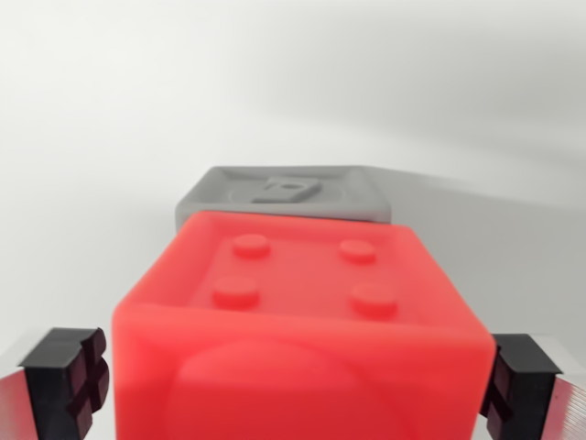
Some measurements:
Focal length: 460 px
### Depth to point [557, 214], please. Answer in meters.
Around 0.164 m.

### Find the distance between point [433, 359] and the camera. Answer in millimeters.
Around 67 mm.

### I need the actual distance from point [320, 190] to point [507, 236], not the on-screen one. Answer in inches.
Around 3.0 in.

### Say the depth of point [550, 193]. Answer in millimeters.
Around 162 mm.

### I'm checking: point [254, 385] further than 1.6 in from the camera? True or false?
True.

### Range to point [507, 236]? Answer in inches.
Around 6.6 in.

